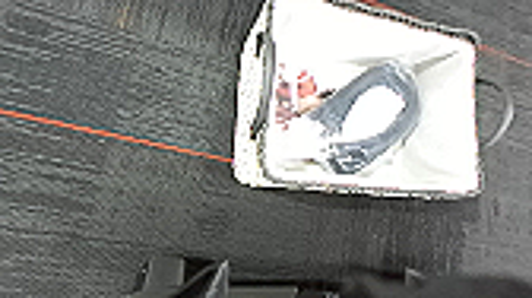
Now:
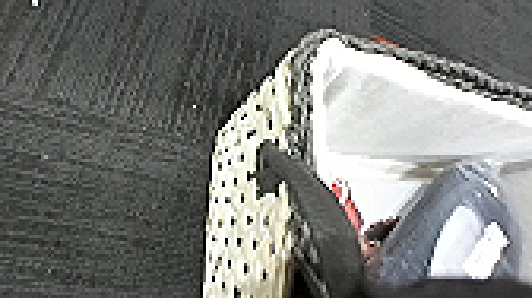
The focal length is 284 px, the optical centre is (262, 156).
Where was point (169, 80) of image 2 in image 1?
[217, 29]
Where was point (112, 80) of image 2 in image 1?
[190, 30]
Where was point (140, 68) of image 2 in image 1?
[203, 22]
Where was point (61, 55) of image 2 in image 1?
[165, 17]
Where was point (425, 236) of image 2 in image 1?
[352, 105]
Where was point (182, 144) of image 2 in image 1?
[225, 63]
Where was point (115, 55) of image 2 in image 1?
[190, 16]
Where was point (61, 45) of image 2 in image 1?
[164, 12]
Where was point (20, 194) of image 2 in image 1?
[155, 84]
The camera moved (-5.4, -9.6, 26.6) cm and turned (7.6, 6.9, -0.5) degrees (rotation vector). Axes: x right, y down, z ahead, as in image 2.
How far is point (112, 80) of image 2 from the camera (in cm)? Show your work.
Match in image 1: (190, 30)
Lens distortion: small
Corrected for the turn = (190, 30) rotated by (-7.6, -6.9, 0.5) degrees = (158, 68)
Parallax in x = 158 - 112 = 46 px
Pixels from centre = 158 - 262 = -104 px
Depth = (focal length · move right - pixels from centre · move ahead) / parallax = (284 · (-5.4) - (-104) · 26.6) / 46 = (-1533.6 - (-2766.4)) / 46 = 1232.8 / 46 = 26.8 cm
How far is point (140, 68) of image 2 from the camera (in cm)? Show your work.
Match in image 1: (203, 22)
Lens distortion: small
Corrected for the turn = (203, 22) rotated by (-7.6, -6.9, 0.5) degrees = (171, 62)
Parallax in x = 171 - 140 = 31 px
Pixels from centre = 171 - 262 = -91 px
Depth = (focal length · move right - pixels from centre · move ahead) / parallax = (284 · (-5.4) - (-91) · 26.6) / 31 = (-1533.6 - (-2420.6)) / 31 = 887 / 31 = 28.6 cm
